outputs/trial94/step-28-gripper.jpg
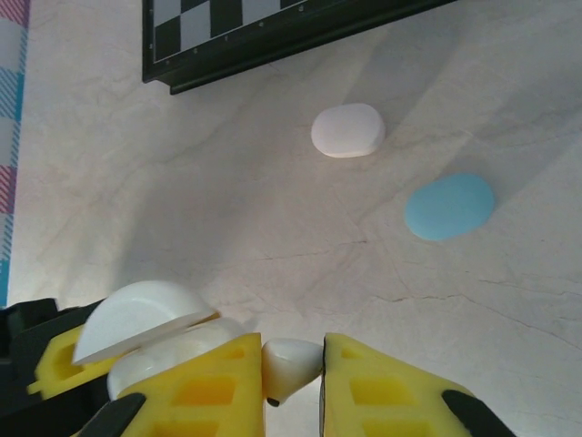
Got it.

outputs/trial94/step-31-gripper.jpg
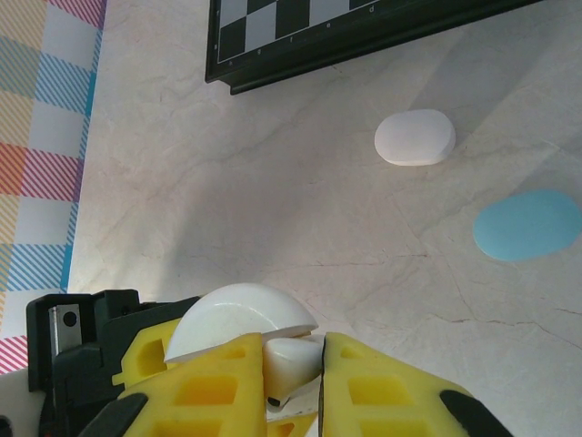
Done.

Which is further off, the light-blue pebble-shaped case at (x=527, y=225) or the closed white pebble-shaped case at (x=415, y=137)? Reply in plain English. The farther one is the closed white pebble-shaped case.
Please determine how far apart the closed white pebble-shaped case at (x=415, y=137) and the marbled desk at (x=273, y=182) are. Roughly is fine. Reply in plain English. Best guess: 6 in.
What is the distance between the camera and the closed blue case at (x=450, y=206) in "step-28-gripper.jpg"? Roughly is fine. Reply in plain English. Approximately 10 in.
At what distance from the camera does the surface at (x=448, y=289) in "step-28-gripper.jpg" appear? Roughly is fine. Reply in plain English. Somewhere near 11 in.
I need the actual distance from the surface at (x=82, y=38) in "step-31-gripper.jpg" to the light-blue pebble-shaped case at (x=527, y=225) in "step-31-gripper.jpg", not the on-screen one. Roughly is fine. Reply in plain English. Best guess: 32 in.
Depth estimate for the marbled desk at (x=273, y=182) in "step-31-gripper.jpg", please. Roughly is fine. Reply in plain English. Depth: 15 in.
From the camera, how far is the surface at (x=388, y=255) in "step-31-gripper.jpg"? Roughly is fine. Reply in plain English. It's 12 in away.
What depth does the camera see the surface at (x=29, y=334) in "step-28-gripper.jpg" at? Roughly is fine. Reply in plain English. I'd estimate 5 in.
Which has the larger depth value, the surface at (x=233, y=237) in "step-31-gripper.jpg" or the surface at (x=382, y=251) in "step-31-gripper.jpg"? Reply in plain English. The surface at (x=233, y=237) in "step-31-gripper.jpg".
